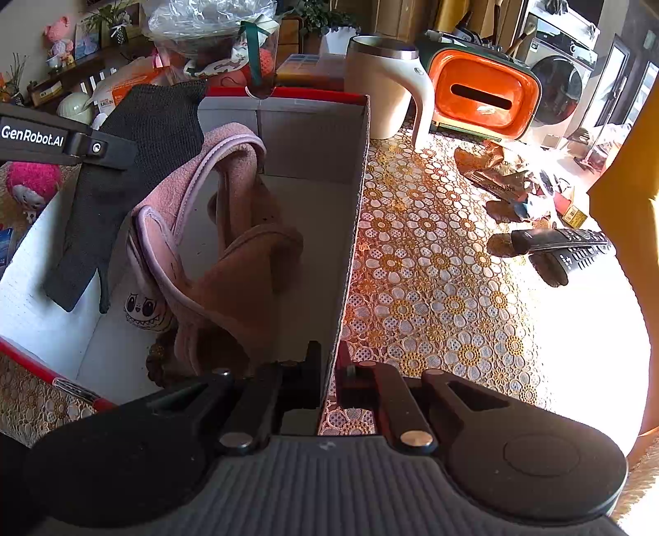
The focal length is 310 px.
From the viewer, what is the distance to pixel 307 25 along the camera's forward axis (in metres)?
1.171

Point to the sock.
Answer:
[123, 181]

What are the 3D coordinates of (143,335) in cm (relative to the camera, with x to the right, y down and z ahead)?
(-14.5, 4.7, 20.9)

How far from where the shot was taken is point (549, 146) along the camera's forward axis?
1.532 metres

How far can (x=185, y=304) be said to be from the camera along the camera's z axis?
16.8cm

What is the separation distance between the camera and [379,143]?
0.386 meters

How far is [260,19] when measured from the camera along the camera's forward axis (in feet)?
1.065

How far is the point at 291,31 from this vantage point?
1186 millimetres

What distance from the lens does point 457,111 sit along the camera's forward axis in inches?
15.08

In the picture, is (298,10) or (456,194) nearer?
(456,194)

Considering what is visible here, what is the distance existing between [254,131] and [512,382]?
0.329 m

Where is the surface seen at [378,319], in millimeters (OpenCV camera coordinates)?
(41, 35, 240)

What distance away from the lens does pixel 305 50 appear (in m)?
1.325

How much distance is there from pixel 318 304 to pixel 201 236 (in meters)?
0.130

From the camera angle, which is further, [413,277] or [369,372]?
[413,277]

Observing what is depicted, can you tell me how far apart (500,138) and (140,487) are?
535mm

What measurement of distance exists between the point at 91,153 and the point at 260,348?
156 mm

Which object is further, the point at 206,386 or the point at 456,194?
the point at 456,194
